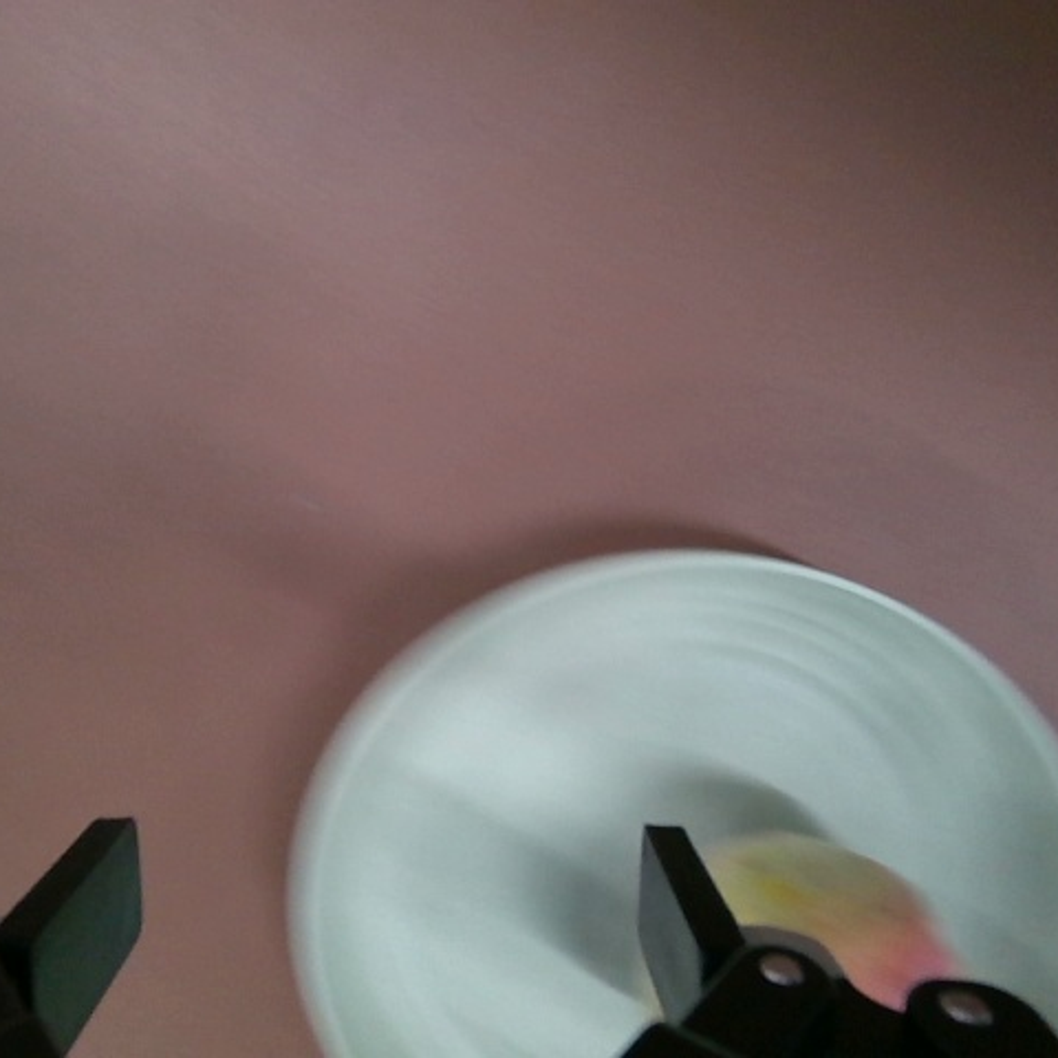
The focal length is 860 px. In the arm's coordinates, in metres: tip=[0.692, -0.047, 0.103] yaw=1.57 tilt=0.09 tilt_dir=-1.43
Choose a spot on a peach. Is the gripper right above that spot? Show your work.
Peach: at (821, 904)
Where the gripper would land: (443, 688)
Gap right in the image ≈ 0.100 m
Gap up in the image ≈ -0.044 m
Image right, in the arm's axes = (cos(yaw), sin(yaw)) = (cos(1.57), sin(1.57)) = (0.001, 1.000)
Image up, in the arm's axes = (-sin(yaw), cos(yaw)) = (-1.000, 0.001)
Move = gap right × image right + gap up × image up = 0.100 × (0.001, 1.000) + (-0.044) × (-1.000, 0.001) = (0.044, 0.100) m
Goal = tip + move = (0.692, -0.047) + (0.044, 0.100) = (0.736, 0.053) m
Distance to move = √(0.044² + 0.100²) = 0.109 m
Lined up (within 0.02 m)? 0.109 ≥ 0.02, so no
